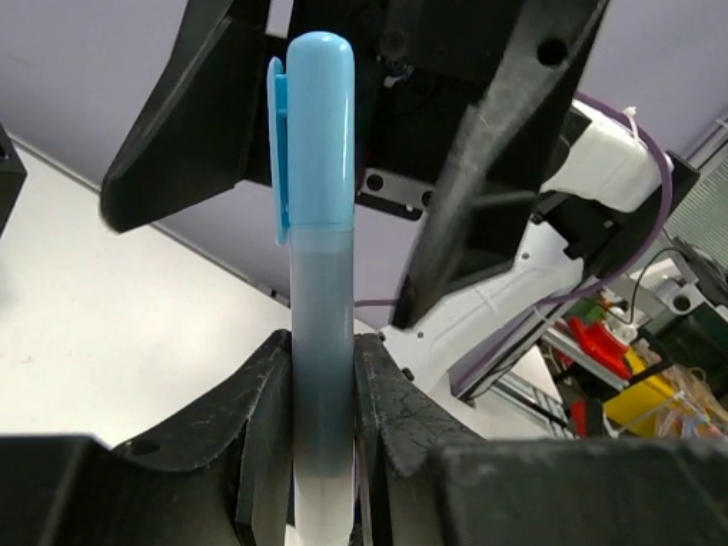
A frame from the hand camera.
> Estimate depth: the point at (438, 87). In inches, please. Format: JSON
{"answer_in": 7.1}
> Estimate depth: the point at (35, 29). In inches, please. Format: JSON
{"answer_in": 25.9}
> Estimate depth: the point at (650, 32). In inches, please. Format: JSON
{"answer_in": 25.8}
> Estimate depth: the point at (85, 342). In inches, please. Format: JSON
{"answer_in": 19.9}
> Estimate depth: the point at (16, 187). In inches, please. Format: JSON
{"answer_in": 16.9}
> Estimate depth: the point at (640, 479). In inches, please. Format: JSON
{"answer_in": 1.3}
